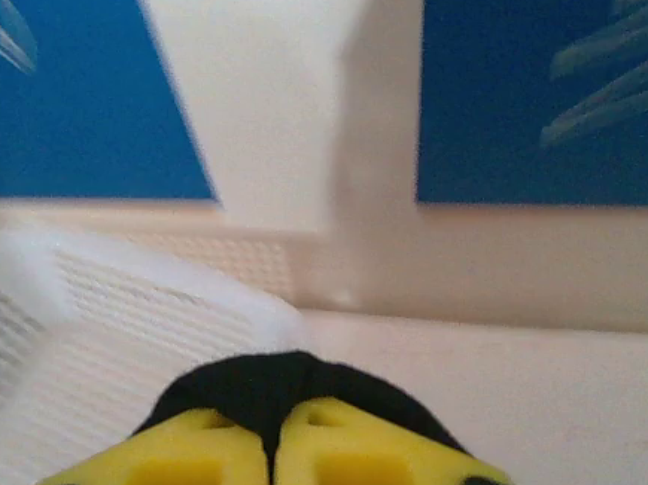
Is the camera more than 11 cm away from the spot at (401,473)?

No.

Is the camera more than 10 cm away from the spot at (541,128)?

Yes.

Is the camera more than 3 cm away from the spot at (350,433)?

Yes.

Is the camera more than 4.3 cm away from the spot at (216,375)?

Yes.

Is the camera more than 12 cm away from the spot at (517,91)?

Yes.

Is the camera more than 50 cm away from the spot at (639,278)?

No.

